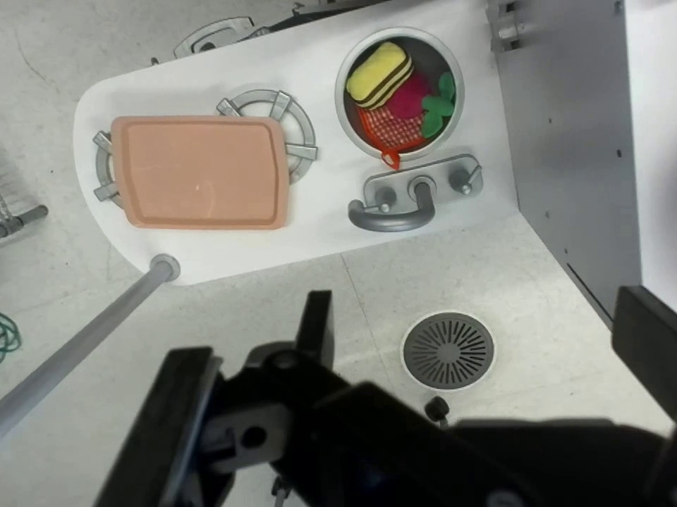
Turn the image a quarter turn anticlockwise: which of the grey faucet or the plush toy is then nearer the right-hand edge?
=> The grey faucet.
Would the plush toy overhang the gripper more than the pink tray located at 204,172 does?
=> No.
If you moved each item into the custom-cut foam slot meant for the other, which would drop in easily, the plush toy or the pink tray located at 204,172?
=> The plush toy.
